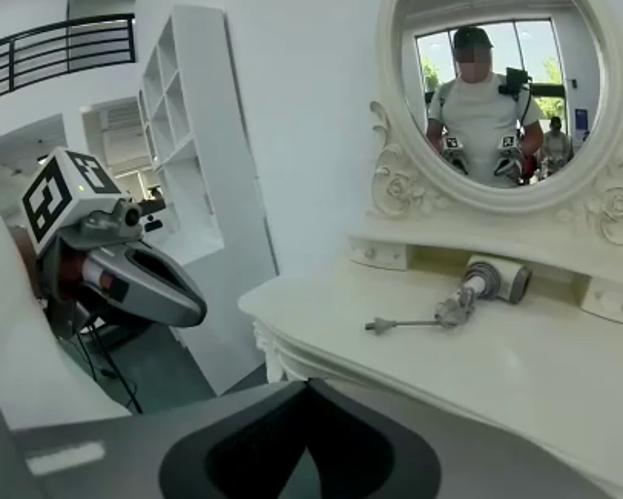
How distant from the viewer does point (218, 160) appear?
96.8cm

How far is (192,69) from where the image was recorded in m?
0.809

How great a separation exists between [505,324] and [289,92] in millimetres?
935

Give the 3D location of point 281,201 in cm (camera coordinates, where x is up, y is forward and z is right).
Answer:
(21.6, 104.0, -13.4)

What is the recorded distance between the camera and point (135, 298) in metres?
0.152

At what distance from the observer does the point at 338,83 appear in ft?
2.077

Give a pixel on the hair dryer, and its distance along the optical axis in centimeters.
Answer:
(491, 286), 36.0 centimeters

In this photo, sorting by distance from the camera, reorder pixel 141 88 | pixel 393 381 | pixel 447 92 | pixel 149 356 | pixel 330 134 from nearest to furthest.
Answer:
pixel 393 381 → pixel 447 92 → pixel 330 134 → pixel 141 88 → pixel 149 356

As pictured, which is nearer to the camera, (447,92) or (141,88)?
(447,92)

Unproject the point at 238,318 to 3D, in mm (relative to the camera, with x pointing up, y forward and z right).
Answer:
(-355, 1140, -381)

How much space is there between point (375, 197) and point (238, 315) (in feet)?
2.921

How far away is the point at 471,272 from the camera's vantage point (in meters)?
0.396

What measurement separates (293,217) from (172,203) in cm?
100.2

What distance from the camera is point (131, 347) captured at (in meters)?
1.580

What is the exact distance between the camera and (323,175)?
2.654ft

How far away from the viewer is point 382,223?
2.051 feet

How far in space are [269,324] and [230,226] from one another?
719mm

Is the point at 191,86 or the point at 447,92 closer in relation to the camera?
the point at 447,92
